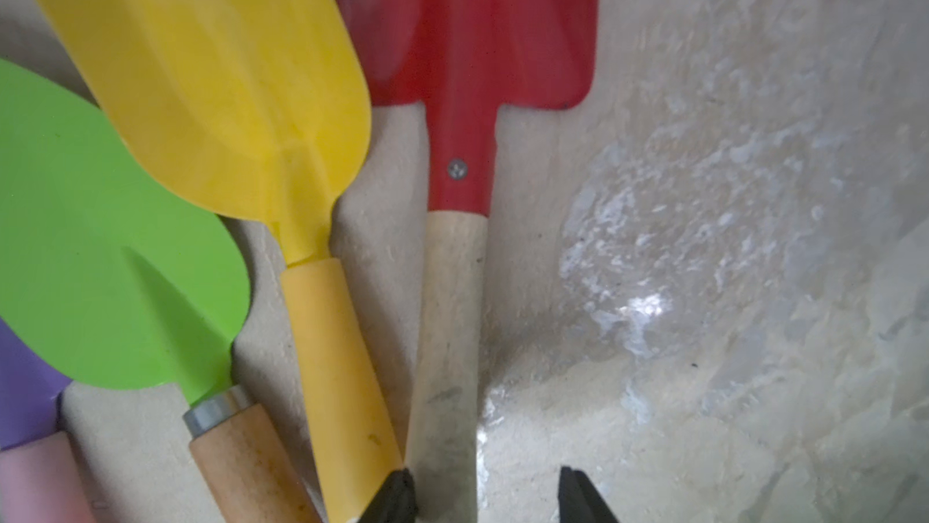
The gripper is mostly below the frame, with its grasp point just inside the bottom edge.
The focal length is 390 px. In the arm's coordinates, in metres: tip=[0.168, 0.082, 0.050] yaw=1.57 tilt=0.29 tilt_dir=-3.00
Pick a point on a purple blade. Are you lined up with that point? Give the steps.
Purple blade: at (25, 385)
Where the gripper would land: (491, 409)
Gap right in the picture ≈ -0.162 m
Gap up in the picture ≈ 0.007 m
Picture right, in the arm's axes = (cos(yaw), sin(yaw)) = (cos(1.57), sin(1.57)) = (0.001, 1.000)
Picture up, in the arm's axes = (-sin(yaw), cos(yaw)) = (-1.000, 0.001)
Move = gap right × picture right + gap up × picture up = -0.162 × (0.001, 1.000) + 0.007 × (-1.000, 0.001) = (-0.007, -0.162) m
Target = tip + move = (0.168, 0.082) + (-0.007, -0.162) = (0.161, -0.080) m
Distance to move = √((-0.007)² + (-0.162)²) = 0.162 m
Lined up (within 0.02 m)? 0.162 ≥ 0.02, so no
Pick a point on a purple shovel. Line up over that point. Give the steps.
Purple shovel: at (33, 462)
Where the gripper would land: (491, 409)
Gap right in the picture ≈ -0.156 m
Gap up in the picture ≈ -0.017 m
Picture right, in the arm's axes = (cos(yaw), sin(yaw)) = (cos(1.57), sin(1.57)) = (0.001, 1.000)
Picture up, in the arm's axes = (-sin(yaw), cos(yaw)) = (-1.000, 0.001)
Move = gap right × picture right + gap up × picture up = -0.156 × (0.001, 1.000) + (-0.017) × (-1.000, 0.001) = (0.017, -0.156) m
Target = tip + move = (0.168, 0.082) + (0.017, -0.156) = (0.185, -0.074) m
Distance to move = √(0.017² + (-0.156)²) = 0.157 m
Lined up before the move (within 0.02 m)? 0.157 ≥ 0.02, so no
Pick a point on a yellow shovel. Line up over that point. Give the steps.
Yellow shovel: at (195, 21)
Where the gripper would land: (491, 409)
Gap right in the picture ≈ -0.075 m
Gap up in the picture ≈ 0.108 m
Picture right, in the arm's axes = (cos(yaw), sin(yaw)) = (cos(1.57), sin(1.57)) = (0.001, 1.000)
Picture up, in the arm's axes = (-sin(yaw), cos(yaw)) = (-1.000, 0.001)
Move = gap right × picture right + gap up × picture up = -0.075 × (0.001, 1.000) + 0.108 × (-1.000, 0.001) = (-0.108, -0.075) m
Target = tip + move = (0.168, 0.082) + (-0.108, -0.075) = (0.060, 0.007) m
Distance to move = √((-0.108)² + (-0.075)²) = 0.131 m
Lined up before the move (within 0.02 m)? 0.131 ≥ 0.02, so no
